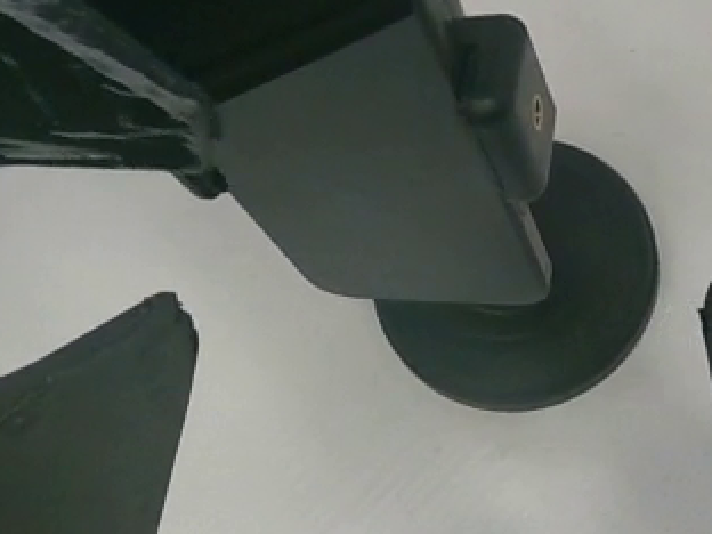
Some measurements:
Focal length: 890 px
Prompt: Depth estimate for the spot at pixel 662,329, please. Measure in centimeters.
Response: Roughly 32.1 cm.

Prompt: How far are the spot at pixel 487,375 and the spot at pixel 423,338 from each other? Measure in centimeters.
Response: They're about 2.9 cm apart.

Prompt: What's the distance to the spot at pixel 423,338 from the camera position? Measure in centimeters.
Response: Approximately 34.3 cm.

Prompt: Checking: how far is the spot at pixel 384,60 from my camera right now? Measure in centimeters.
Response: About 16.6 cm.

